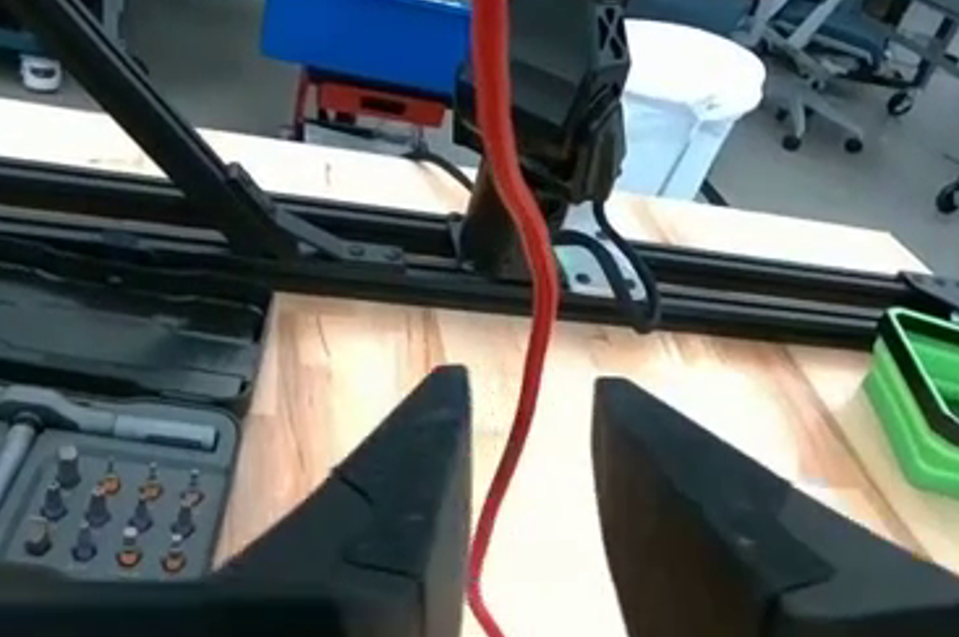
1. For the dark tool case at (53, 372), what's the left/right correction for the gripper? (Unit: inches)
6.9 inches left.
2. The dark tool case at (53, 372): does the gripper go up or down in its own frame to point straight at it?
Down.
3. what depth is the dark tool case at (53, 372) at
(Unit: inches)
~13.6 inches.
